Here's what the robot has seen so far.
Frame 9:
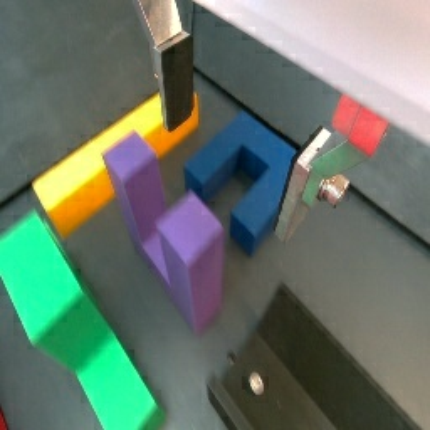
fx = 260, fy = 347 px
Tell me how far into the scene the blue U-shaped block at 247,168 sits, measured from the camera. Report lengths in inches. 12.4
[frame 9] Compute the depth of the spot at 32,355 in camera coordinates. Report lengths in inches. 9.0
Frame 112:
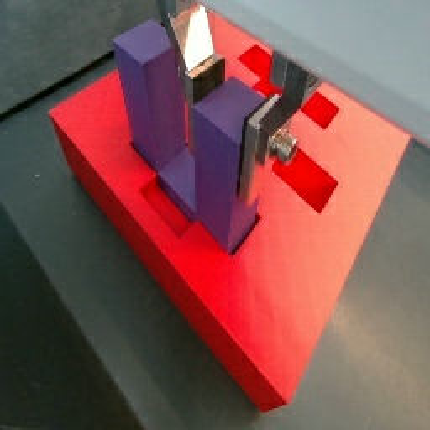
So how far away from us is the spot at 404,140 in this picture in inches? 9.6
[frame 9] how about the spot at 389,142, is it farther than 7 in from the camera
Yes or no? yes
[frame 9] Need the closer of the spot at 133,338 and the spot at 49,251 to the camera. spot at 49,251
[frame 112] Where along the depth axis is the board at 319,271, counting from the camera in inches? 6.9
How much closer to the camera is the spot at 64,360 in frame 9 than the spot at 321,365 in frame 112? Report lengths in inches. 1.6
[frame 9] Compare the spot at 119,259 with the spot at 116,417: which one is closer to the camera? spot at 116,417
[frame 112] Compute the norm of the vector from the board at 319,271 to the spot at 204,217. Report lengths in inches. 3.2
